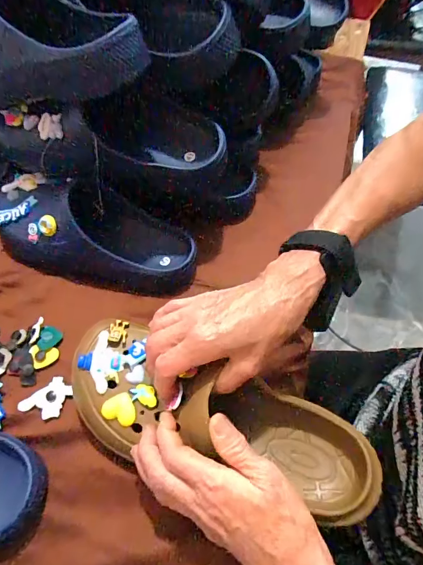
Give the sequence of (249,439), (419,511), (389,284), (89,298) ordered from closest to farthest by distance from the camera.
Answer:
(419,511)
(249,439)
(89,298)
(389,284)

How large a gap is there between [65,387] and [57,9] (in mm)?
391

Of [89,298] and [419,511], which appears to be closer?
[419,511]

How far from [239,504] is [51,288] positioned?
337 millimetres

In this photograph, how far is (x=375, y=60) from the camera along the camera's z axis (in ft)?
3.570

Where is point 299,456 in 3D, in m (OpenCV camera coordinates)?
(0.083, 0.164, 0.346)

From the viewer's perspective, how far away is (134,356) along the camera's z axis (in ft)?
1.143

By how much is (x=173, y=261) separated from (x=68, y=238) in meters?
0.129

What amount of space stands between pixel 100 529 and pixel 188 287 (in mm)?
263

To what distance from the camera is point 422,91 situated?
1.021m

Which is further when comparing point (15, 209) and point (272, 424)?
point (15, 209)

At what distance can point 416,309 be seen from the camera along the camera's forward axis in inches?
45.65

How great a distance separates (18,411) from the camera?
37.9 centimetres

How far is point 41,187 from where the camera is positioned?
0.463 meters

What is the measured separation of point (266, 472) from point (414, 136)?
1.041 ft

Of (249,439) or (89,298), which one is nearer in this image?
(249,439)

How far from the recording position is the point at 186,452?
0.273 meters

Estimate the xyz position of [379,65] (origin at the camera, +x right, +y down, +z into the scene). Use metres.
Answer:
(0.496, -0.641, 1.072)

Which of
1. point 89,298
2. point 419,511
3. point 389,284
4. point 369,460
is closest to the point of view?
point 419,511

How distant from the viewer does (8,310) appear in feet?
1.464

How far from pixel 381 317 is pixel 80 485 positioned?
1043mm

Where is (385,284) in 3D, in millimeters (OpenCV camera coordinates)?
(567, 5, 1188)

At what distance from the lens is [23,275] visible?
466mm
